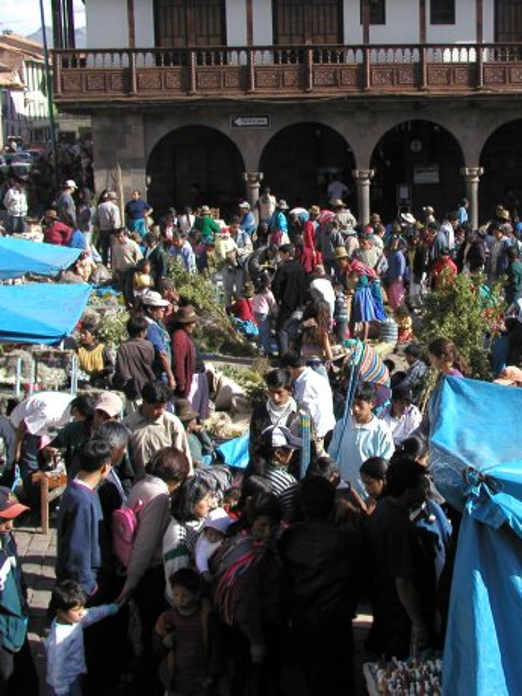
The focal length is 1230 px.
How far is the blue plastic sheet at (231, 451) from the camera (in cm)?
1037.5
